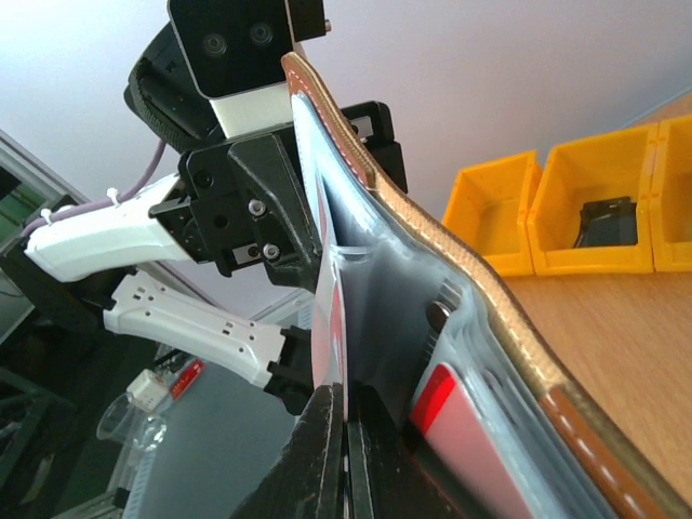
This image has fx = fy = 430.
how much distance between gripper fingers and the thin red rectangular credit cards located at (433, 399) 25 mm
